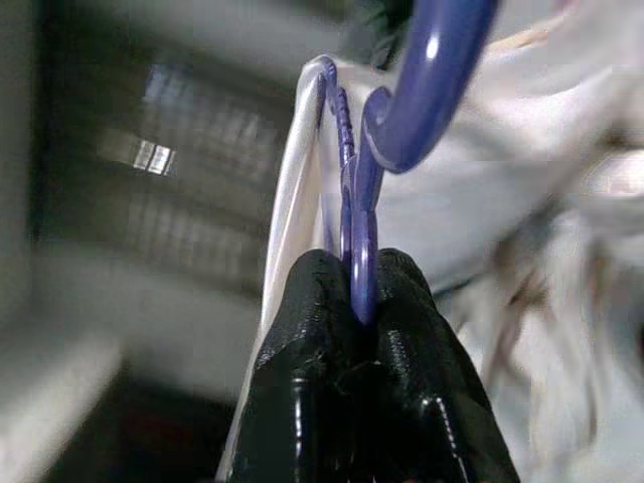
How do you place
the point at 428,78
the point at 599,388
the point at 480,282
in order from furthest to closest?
1. the point at 480,282
2. the point at 599,388
3. the point at 428,78

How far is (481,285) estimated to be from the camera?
19.4 cm

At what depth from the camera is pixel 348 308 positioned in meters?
0.07

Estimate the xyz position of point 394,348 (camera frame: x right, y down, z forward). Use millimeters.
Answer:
(12, 18, 64)

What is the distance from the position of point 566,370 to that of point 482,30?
161 mm

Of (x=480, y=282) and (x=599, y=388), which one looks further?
(x=480, y=282)

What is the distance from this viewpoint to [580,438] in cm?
16.1

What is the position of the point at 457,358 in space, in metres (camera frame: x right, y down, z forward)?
(0.021, 0.019, 0.062)

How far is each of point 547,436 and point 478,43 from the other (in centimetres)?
17.3

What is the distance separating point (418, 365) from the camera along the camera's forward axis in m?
0.06

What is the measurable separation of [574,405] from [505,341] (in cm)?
3.3

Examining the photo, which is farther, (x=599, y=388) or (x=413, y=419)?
(x=599, y=388)

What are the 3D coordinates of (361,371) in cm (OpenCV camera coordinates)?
(0.7, 2.1, 6.3)

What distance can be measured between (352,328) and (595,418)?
14.7 centimetres

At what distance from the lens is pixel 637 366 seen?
0.15 metres

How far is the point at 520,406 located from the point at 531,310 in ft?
0.13

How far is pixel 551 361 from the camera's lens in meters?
0.17

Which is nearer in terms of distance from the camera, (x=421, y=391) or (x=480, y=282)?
(x=421, y=391)

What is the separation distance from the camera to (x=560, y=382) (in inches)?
6.38

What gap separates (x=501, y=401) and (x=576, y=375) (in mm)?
32

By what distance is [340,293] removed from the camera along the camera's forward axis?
0.07 metres

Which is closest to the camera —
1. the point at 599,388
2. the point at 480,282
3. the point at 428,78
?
the point at 428,78

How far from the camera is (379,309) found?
72mm
